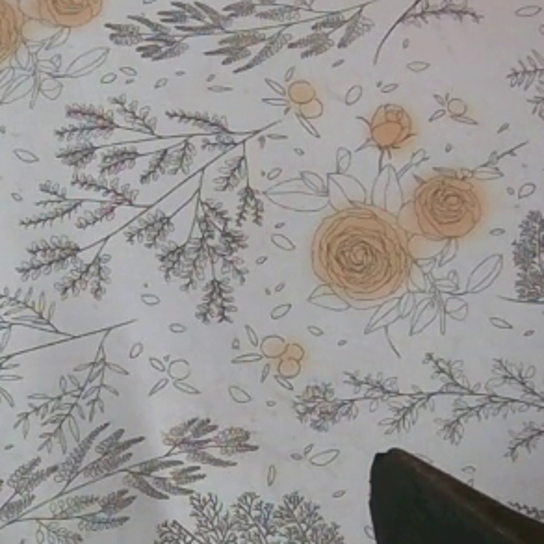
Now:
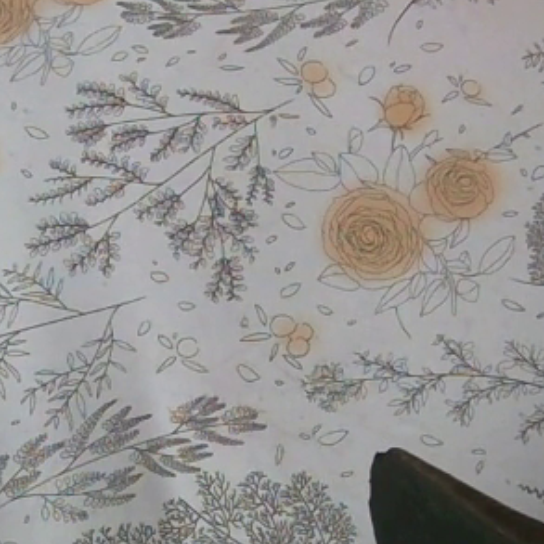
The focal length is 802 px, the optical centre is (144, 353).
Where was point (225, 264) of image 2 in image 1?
[215, 286]
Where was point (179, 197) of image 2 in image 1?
[169, 219]
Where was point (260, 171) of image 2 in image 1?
[250, 192]
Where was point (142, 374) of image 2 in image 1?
[134, 396]
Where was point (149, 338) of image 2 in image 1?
[141, 361]
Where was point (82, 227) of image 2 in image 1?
[73, 250]
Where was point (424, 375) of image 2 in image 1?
[414, 394]
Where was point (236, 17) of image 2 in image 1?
[224, 38]
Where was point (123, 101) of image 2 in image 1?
[112, 123]
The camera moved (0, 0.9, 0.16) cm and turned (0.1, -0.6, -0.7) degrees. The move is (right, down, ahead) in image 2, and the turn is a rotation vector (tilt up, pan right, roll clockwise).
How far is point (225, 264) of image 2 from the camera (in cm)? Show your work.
Match in image 1: (215, 286)
Lens distortion: small
With the camera's turn undone = (215, 286) rotated by (-0.1, 0.6, 0.7) degrees = (224, 288)
Parallax in y = 288 - 264 = 24 px
Pixels from centre = 288 - 353 = -65 px
Depth = (focal length * move down - pixels from centre * move ahead) / parallax = (802 * 0.9 - (-65) * 0.16) / 24 = (721.8 - (-10.4)) / 24 = 732.2 / 24 = 30.5 cm
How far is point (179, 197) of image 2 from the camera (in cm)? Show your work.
Match in image 1: (169, 219)
Lens distortion: small
With the camera's turn undone = (169, 219) rotated by (-0.1, 0.6, 0.7) degrees = (179, 221)
Parallax in y = 221 - 197 = 24 px
Pixels from centre = 221 - 353 = -132 px
Depth = (focal length * move down - pixels from centre * move ahead) / parallax = (802 * 0.9 - (-132) * 0.16) / 24 = (721.8 - (-21.12)) / 24 = 742.92 / 24 = 31.0 cm
